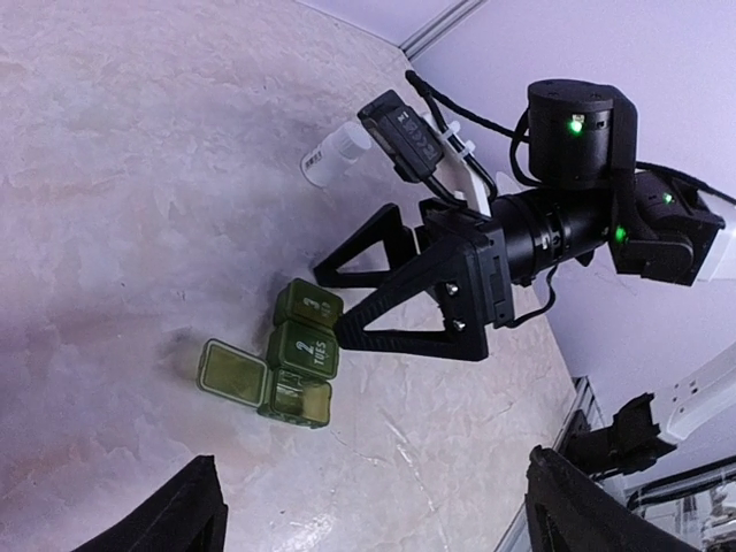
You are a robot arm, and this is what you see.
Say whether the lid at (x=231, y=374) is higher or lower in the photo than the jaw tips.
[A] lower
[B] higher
B
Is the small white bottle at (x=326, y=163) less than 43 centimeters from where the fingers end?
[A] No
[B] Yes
B
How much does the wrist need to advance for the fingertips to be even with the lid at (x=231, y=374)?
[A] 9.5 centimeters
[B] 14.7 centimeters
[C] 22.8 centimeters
A
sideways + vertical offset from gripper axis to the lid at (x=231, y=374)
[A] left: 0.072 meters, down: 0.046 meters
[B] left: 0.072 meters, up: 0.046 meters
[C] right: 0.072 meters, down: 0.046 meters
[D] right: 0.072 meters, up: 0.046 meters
A
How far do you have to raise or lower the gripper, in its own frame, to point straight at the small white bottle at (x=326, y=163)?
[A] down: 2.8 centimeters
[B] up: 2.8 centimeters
B
